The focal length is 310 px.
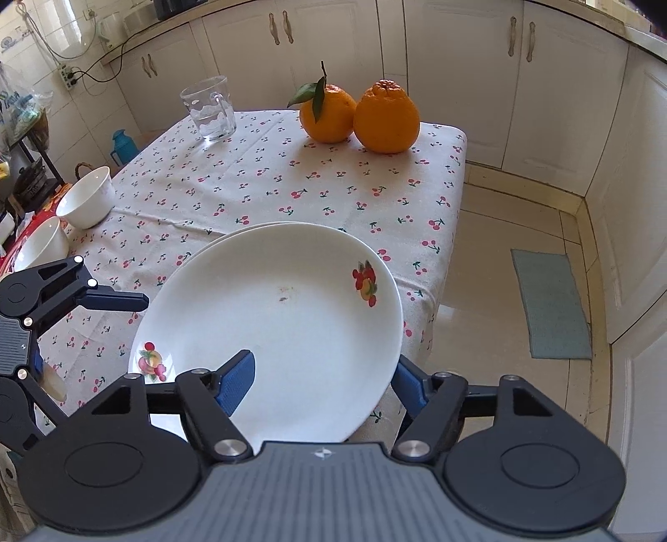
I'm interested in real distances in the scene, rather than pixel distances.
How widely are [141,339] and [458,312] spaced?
0.820 meters

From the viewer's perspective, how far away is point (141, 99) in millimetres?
1376

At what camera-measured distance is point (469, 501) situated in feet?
0.129

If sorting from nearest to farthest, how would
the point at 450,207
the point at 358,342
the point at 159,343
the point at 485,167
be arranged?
the point at 358,342, the point at 159,343, the point at 450,207, the point at 485,167

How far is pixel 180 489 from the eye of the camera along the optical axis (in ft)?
0.138

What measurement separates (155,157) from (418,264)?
0.488 m

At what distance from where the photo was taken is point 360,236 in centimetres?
28.3

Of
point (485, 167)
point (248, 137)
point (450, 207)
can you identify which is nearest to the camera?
point (450, 207)

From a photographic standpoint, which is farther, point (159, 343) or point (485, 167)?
point (485, 167)

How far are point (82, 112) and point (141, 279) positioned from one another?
179.5cm

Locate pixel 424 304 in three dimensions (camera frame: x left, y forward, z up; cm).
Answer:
(-8.0, 23.5, -1.4)

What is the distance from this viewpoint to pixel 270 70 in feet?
3.398

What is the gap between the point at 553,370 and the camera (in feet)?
2.155

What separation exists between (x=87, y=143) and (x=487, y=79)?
2.020m

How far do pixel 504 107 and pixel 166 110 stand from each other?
5.533 ft

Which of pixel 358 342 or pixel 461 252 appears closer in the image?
pixel 358 342

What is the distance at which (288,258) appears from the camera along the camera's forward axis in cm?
20.6

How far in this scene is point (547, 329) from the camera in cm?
72.4

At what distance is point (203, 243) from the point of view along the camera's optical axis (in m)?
0.308

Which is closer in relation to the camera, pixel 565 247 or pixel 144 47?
pixel 565 247

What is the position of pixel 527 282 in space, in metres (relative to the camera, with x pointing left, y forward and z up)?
(-0.644, 0.824, 0.012)

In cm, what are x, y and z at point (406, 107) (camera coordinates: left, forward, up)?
(-9.4, 30.0, 20.2)

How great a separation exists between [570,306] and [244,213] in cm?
96.7
